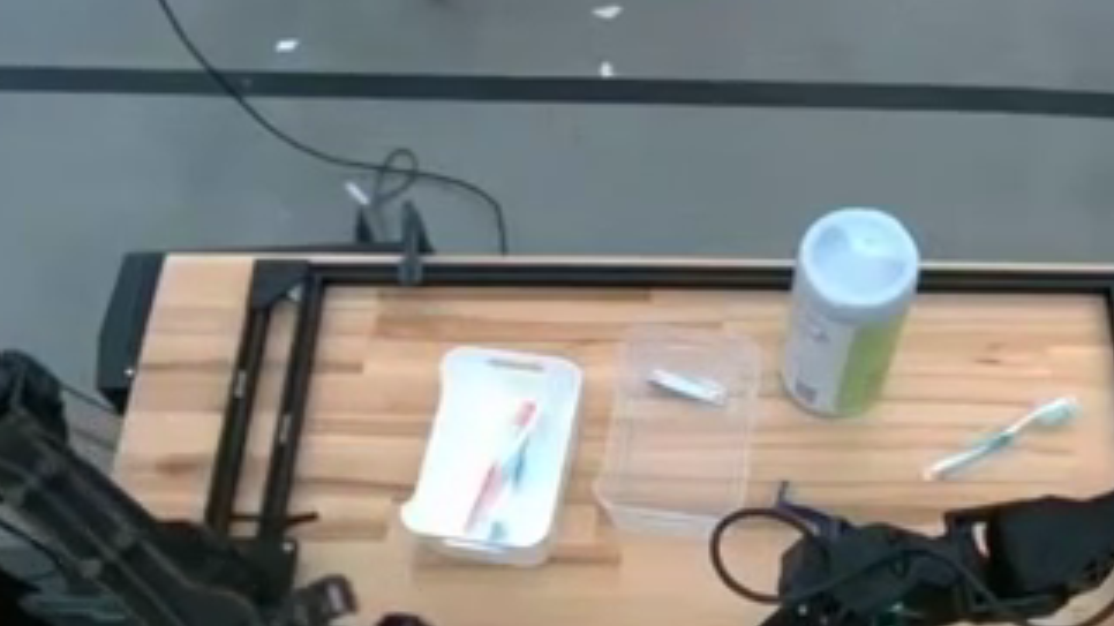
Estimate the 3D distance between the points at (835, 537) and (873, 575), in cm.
15.4
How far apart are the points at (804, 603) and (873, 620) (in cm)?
6.3
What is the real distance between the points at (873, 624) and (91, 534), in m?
0.529
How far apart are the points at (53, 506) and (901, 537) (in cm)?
52.3
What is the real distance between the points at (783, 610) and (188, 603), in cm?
46.4
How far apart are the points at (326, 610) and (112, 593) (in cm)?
19.8
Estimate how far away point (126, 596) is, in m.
0.634
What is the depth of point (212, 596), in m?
0.639
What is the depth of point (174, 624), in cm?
63.2
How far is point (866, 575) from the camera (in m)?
0.754
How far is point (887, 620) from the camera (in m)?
0.826
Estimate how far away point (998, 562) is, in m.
0.775
